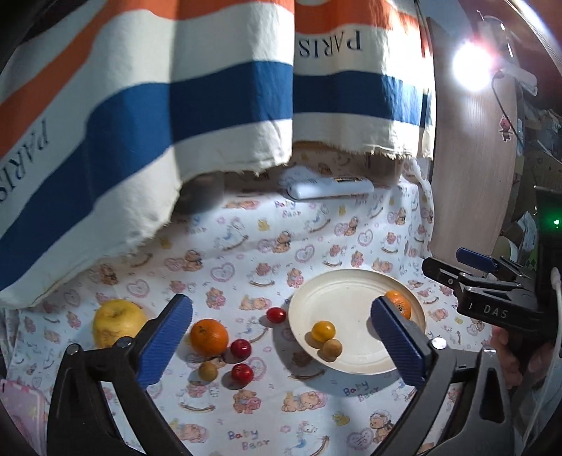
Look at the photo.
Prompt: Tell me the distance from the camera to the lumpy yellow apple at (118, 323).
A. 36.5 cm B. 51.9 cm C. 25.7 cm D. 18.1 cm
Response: D. 18.1 cm

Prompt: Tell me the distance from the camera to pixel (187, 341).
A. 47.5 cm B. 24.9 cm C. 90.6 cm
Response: B. 24.9 cm

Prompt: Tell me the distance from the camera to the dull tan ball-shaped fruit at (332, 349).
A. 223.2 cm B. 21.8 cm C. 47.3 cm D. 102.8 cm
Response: B. 21.8 cm

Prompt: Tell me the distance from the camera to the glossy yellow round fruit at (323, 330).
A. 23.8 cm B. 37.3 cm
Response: A. 23.8 cm

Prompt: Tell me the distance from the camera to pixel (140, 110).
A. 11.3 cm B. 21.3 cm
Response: A. 11.3 cm

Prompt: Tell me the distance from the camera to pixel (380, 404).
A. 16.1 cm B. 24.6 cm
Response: A. 16.1 cm

